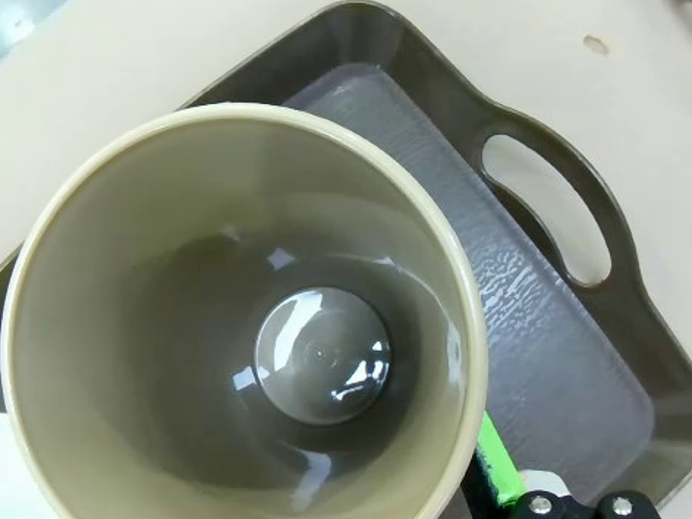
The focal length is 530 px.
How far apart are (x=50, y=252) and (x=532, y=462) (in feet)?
0.71

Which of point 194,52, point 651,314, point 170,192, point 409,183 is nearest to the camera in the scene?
point 409,183

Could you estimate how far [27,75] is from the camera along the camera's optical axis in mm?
293

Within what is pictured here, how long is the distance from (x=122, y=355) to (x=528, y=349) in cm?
18.0

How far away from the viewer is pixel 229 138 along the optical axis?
0.322ft

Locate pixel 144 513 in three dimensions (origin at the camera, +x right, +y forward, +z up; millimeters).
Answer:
(-42, 97, -53)

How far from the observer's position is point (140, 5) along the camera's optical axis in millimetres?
294

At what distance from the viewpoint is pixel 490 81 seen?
0.27 m

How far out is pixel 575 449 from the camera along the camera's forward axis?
0.736 ft

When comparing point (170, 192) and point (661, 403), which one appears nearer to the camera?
point (170, 192)

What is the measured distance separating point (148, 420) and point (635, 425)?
21.8cm

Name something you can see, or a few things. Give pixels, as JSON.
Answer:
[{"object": "tan-brown cup", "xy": [248, 335]}]

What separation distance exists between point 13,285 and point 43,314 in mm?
10

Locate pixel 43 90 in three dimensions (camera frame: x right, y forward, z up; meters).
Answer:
(-0.193, 0.289, 0.107)

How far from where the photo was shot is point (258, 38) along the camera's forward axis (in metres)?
0.28

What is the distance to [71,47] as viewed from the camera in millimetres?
293

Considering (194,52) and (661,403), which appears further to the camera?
(194,52)

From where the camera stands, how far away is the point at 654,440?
0.22 metres
